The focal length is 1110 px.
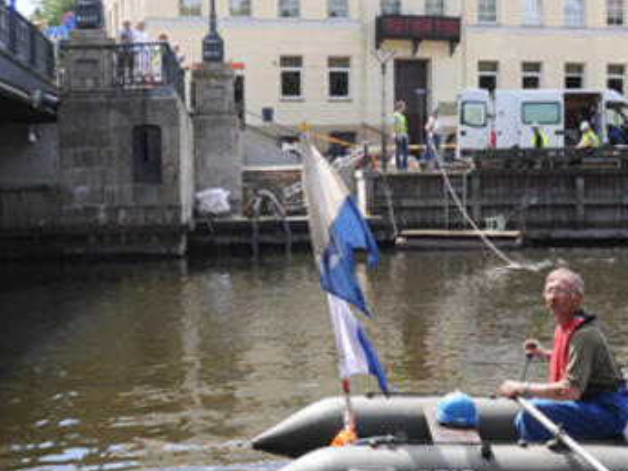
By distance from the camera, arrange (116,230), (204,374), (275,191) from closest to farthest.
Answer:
(204,374) < (116,230) < (275,191)

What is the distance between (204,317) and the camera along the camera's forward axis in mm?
16474

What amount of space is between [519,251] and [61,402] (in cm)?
1870

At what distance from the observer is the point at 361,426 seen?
25.5ft

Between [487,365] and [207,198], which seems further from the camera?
[207,198]

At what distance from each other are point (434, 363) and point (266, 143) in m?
23.2

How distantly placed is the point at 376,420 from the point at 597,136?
86.3 ft

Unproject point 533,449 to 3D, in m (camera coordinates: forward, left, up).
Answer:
(6.88, -1.37, -1.34)

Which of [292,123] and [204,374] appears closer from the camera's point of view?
[204,374]

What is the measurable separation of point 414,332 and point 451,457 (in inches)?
322

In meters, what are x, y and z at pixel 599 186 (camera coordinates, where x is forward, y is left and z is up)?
(30.80, -7.88, 1.35)

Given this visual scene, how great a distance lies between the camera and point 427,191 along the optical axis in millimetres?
30178

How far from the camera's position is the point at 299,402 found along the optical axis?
1055 centimetres

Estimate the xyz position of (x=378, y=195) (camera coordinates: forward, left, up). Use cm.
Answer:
(3002, -173, 108)

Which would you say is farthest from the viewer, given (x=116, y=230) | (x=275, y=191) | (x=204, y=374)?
(x=275, y=191)

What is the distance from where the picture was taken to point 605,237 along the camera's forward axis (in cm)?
3049

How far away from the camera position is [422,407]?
25.9 ft

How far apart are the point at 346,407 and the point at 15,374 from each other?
5.72 m

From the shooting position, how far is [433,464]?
6.69 metres

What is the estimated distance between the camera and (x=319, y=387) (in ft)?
36.8

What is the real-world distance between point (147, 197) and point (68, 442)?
16.7 m

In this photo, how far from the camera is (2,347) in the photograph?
1402cm

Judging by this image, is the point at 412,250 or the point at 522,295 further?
the point at 412,250
